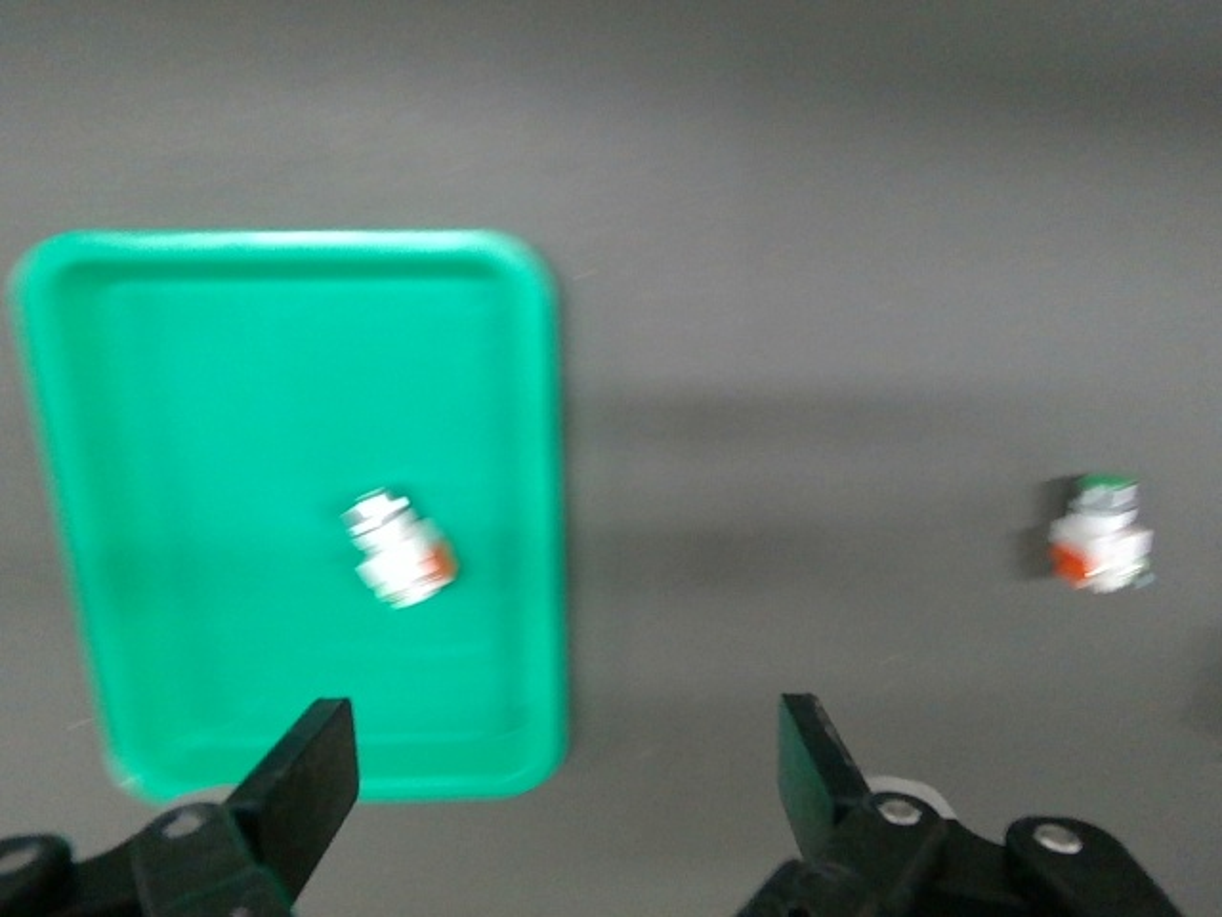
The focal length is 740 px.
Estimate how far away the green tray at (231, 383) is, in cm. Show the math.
Real size ≈ 26.7 cm
Edge pixels: (60, 519), (560, 510)
Size in pixels = sqrt((560 - 60)^2 + (519 - 510)^2) = 500 px
Distance = focal length * real size / size in pixels = 740 * 26.7 / 500 = 39.5 cm
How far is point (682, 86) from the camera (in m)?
0.380
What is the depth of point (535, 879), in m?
0.508
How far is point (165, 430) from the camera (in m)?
0.412
